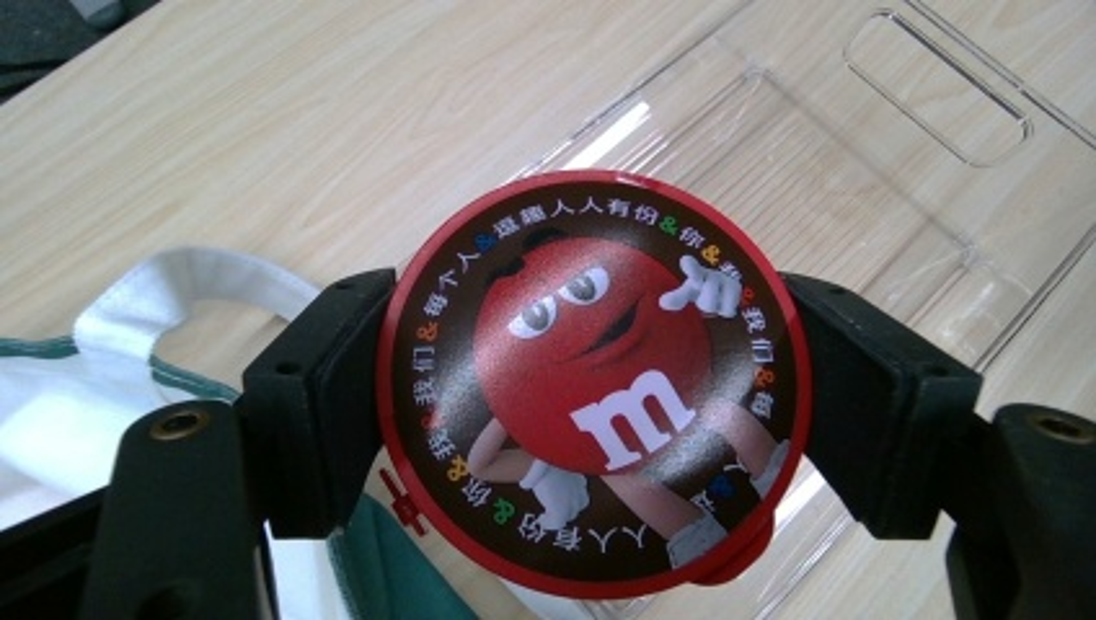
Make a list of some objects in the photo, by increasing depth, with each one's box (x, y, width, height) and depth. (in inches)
white and green bag: [0, 248, 470, 372]; 8.1 in
clear plastic tray: [522, 3, 574, 614]; 11.7 in

